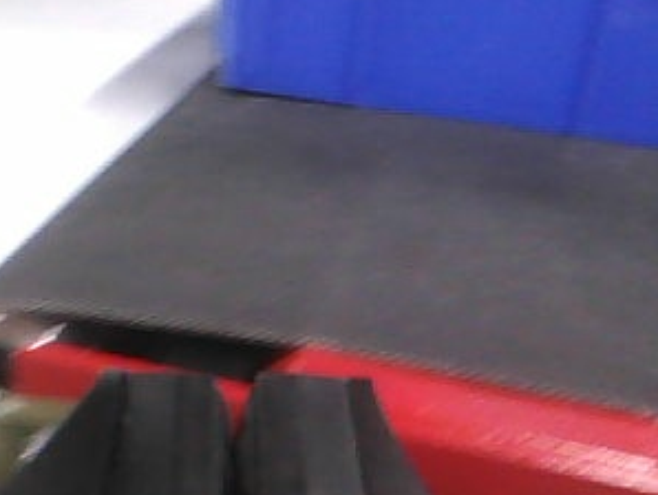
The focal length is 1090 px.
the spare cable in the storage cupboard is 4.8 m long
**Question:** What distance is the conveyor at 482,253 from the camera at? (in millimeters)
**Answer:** The conveyor at 482,253 sits about 520 millimeters away.

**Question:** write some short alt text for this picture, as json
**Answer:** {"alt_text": "blurry close-up of a dark grey surface with a red edge, a blue box-like object at the back and black gripper fingers in front"}

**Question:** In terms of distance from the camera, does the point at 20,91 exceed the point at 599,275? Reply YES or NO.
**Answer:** YES

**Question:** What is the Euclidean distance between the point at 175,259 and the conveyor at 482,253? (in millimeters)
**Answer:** It's about 145 millimeters.

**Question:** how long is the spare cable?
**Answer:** 4.8 m

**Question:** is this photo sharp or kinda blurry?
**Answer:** pretty blurry

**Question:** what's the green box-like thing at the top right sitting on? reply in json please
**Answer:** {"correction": "the box-like thing at the top right is blue, not green", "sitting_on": "a flat dark grey surface"}

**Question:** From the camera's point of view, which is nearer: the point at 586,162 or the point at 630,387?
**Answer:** Pretty sure it's the point at 630,387.

